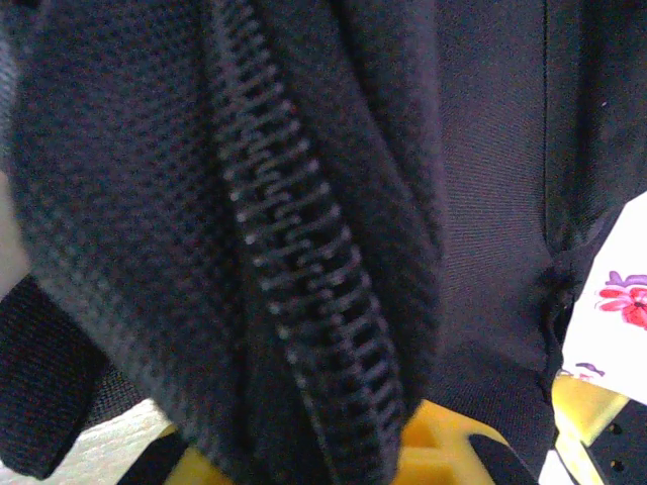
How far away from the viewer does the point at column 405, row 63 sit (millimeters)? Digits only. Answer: 63
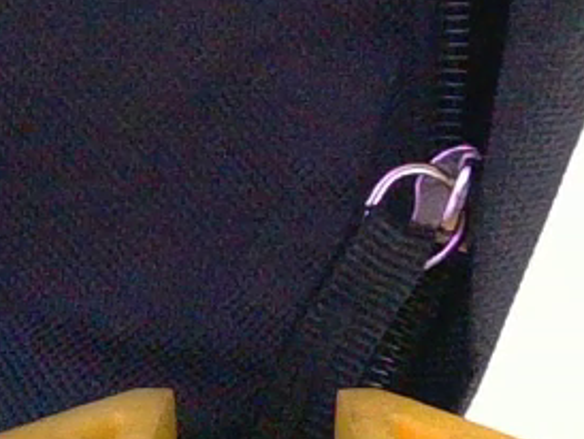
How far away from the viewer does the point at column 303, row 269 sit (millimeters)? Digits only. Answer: 115
